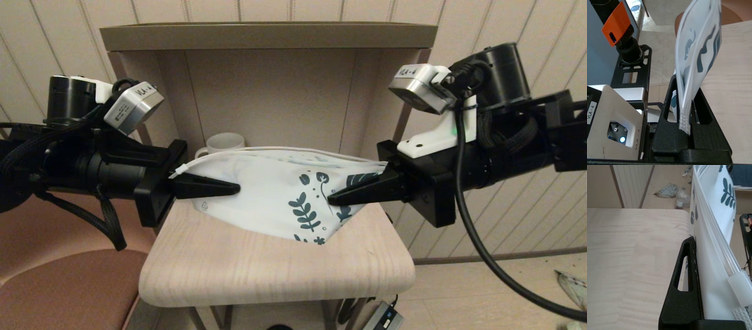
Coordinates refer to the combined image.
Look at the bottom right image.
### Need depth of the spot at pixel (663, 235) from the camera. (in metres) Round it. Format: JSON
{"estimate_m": 0.38}

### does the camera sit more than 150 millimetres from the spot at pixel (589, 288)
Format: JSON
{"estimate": true}

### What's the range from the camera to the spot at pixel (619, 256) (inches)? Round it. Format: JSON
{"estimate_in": 13}

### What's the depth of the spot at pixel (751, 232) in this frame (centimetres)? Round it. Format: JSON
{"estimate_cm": 59}

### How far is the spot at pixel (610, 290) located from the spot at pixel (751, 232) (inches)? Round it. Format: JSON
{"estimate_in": 21}

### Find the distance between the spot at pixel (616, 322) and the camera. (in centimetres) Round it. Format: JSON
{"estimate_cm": 26}

